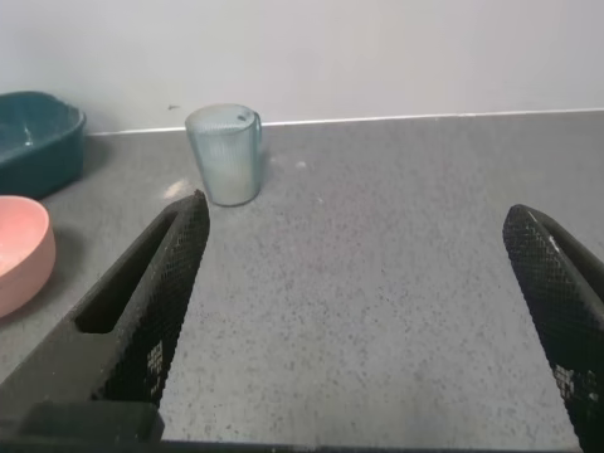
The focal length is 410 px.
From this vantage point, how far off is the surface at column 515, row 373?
Roughly 0.349 m
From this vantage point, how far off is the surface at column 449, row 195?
Roughly 0.548 m
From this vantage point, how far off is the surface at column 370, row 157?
Roughly 0.623 m
